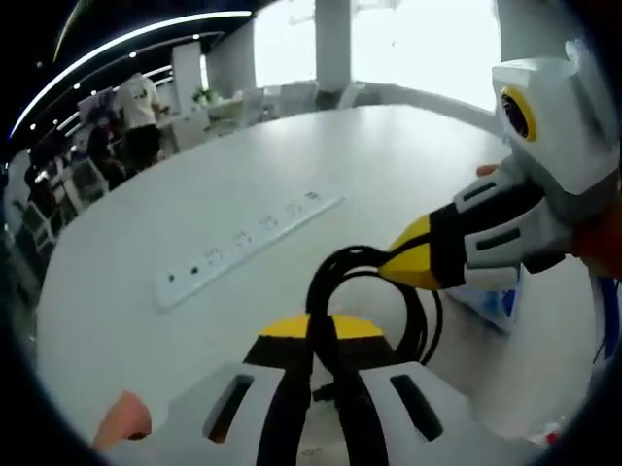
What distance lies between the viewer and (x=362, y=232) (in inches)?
9.92

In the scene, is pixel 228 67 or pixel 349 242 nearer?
pixel 349 242

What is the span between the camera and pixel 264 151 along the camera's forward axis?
483 millimetres

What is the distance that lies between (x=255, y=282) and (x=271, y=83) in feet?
13.365

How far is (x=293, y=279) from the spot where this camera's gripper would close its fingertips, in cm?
8.2

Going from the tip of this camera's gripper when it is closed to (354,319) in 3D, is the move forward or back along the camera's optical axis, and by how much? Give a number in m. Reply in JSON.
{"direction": "back", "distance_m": 0.027}

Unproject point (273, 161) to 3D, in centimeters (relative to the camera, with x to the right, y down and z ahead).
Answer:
(-10.0, -14.6, 42.8)

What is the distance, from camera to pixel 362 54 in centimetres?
181.0

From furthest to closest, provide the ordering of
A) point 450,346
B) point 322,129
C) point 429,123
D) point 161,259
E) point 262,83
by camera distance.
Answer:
point 262,83, point 429,123, point 322,129, point 161,259, point 450,346

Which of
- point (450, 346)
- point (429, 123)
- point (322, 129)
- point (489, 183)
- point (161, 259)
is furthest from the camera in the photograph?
point (429, 123)

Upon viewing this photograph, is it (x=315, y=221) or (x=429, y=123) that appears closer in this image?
(x=315, y=221)

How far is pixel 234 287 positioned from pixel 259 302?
3.4cm

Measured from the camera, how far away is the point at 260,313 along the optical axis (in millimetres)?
172

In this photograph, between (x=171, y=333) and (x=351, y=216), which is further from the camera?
(x=351, y=216)

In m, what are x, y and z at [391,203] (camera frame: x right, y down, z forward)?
(0.110, -0.038, 0.300)

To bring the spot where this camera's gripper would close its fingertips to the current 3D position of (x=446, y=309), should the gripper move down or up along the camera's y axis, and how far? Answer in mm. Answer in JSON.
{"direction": "down", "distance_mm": 30}

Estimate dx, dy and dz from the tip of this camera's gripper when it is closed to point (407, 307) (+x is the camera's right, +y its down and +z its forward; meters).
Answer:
(0.077, 0.017, 0.030)

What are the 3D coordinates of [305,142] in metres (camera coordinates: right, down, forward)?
(-0.037, -0.235, 0.530)

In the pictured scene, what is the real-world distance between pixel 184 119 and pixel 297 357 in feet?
9.468

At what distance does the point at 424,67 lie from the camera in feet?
4.705

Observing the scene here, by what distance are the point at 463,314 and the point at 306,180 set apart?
1.023 ft

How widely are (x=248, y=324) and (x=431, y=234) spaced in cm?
16.5

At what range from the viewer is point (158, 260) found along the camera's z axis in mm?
215

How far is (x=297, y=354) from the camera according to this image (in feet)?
0.231

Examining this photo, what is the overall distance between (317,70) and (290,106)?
100.8cm

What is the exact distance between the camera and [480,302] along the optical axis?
5.67 inches

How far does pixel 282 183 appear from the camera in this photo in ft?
1.153
